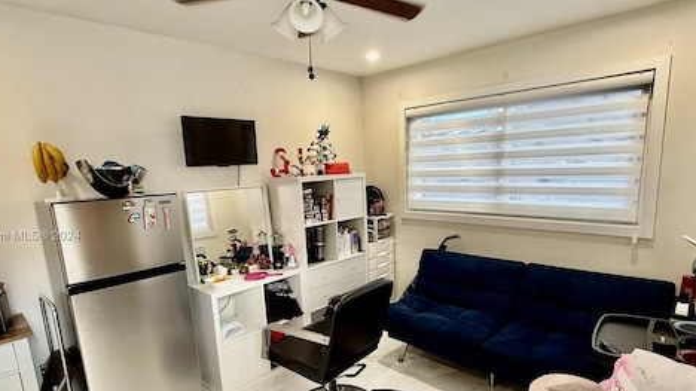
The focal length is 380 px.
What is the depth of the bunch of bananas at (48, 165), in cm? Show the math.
Edges: (44, 141), (44, 183)
Physical span ~ 22.0 cm
Span in the image = 183 - 141 = 42 px
Depth = focal length * physical span / span in the image = 380 * 22.0 / 42 = 199.0 cm
